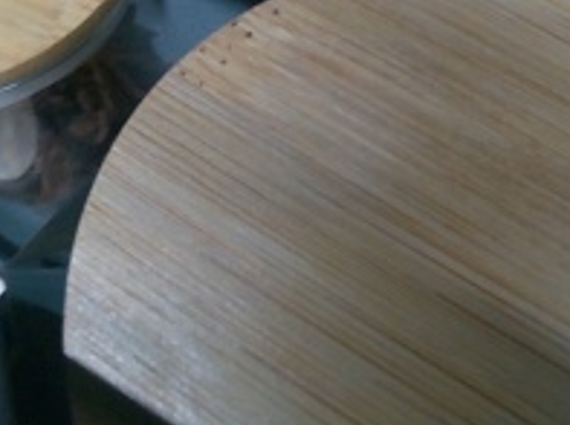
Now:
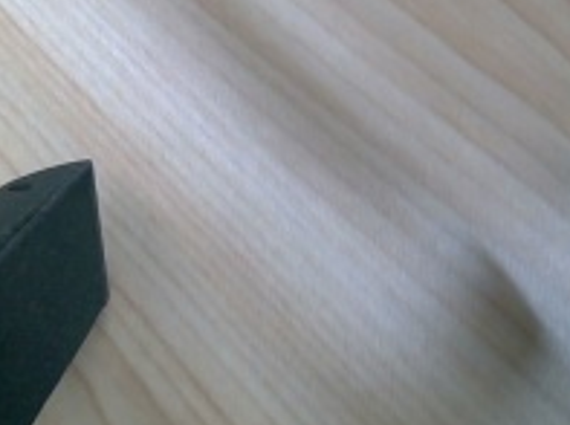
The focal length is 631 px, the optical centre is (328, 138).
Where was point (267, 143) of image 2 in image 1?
out of view
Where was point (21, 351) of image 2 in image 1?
on the gripper
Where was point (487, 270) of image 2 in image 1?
out of view
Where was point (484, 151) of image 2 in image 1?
out of view
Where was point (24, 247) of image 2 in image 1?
on the gripper
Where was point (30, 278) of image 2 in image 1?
on the gripper
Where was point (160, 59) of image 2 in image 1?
out of view
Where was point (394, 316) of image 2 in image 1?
out of view
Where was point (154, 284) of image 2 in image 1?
out of view
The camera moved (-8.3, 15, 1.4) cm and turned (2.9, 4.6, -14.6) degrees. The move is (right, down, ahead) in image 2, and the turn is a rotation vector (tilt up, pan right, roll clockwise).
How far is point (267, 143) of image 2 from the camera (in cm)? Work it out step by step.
Same point in image 1: out of view, so can't triangulate
Estimated depth ≈ 11.2 cm
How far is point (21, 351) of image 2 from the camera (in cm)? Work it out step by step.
Same point in image 1: it moves with the camera, so can't triangulate
Estimated depth ≈ 6.6 cm
